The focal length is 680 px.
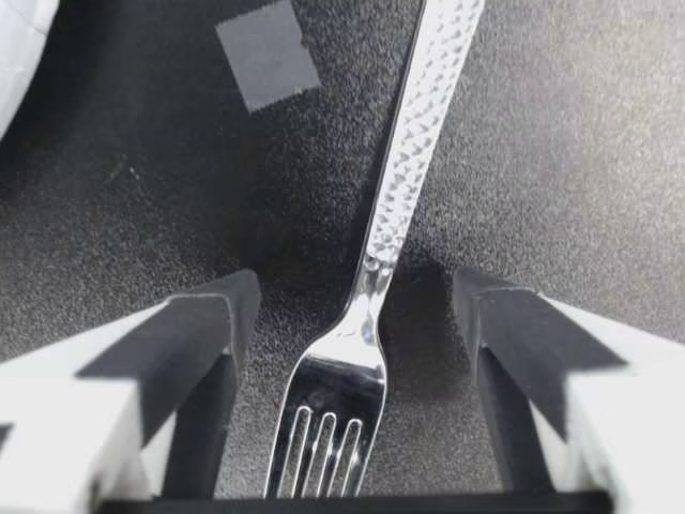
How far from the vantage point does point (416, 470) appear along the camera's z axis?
0.599ft

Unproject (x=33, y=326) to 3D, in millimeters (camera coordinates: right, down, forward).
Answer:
(-82, 18, 169)

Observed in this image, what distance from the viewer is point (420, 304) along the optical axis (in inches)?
6.77

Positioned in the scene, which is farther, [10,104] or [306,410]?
[306,410]

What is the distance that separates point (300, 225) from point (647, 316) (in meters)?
0.092

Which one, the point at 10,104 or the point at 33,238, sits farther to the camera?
the point at 33,238

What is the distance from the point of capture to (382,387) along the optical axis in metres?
0.175

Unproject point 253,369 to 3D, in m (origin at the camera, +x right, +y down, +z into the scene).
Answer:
(-0.028, 0.030, 0.174)

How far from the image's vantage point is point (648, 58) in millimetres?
162

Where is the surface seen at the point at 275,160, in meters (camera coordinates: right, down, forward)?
(-0.021, -0.022, 0.163)

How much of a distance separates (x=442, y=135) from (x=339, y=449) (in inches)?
3.33

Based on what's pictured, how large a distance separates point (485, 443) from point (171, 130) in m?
0.113

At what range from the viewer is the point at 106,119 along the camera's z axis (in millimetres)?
159

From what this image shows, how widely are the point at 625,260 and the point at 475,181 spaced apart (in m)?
0.044

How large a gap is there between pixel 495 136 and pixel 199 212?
0.240ft

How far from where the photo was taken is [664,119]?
165 mm

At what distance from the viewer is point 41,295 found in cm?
16.7

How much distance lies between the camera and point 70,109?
15.8 centimetres

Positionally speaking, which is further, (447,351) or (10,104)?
(447,351)

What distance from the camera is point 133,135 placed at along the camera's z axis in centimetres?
16.0

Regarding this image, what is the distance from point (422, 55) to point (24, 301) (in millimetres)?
113
